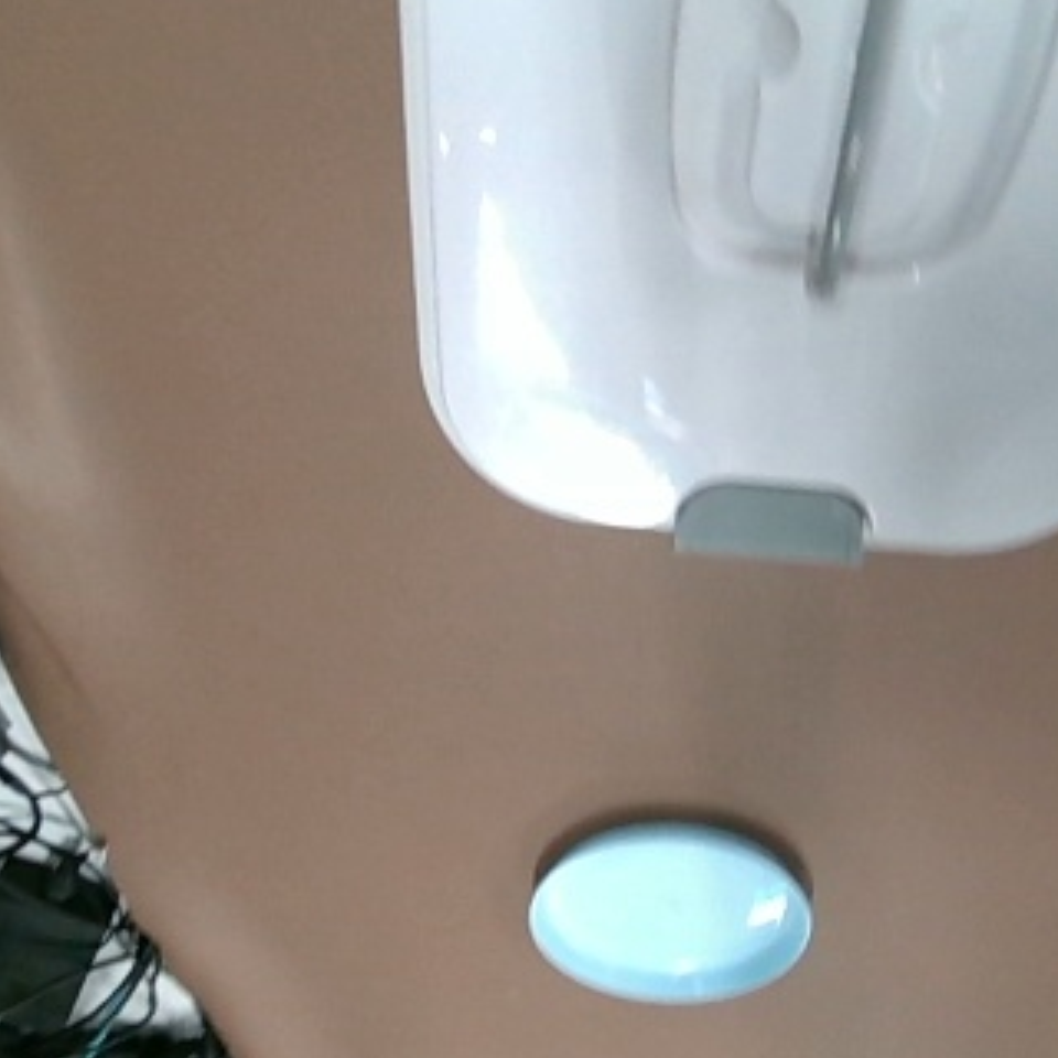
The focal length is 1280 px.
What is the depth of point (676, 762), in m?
0.757
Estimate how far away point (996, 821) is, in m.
0.776
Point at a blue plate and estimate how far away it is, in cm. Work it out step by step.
Position in the image: (666, 914)
Opposite edges: (530, 914), (811, 914)
Apparent span = 811 - 530 = 281 px
Real span ~ 18.5 cm
Distance = focal length * real span / apparent span = 1280 * 18.5 / 281 = 84.3 cm
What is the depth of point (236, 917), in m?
0.908
